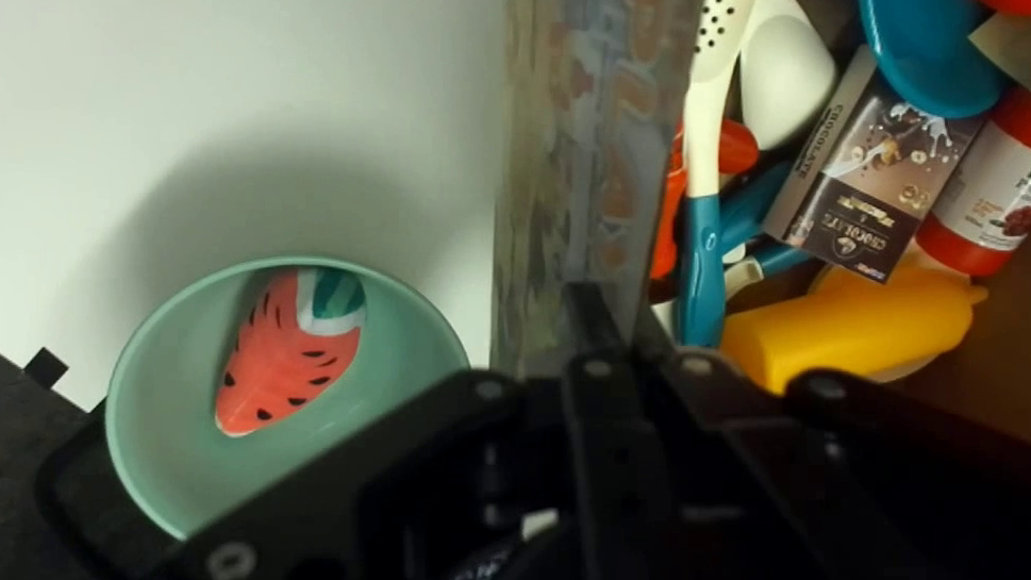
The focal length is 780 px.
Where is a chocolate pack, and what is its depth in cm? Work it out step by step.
Pixel: (870, 172)
Endpoints: (822, 259), (909, 105)
Apparent span = √((909 − 822)² + (259 − 105)²) = 177 px
Actual span ≈ 6.1 cm
Distance from the camera = focal length × actual span ÷ apparent span = 780 × 6.1 ÷ 177 = 26.9 cm
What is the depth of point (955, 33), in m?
0.27
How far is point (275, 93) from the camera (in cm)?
39.2
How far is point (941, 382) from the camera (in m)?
0.31
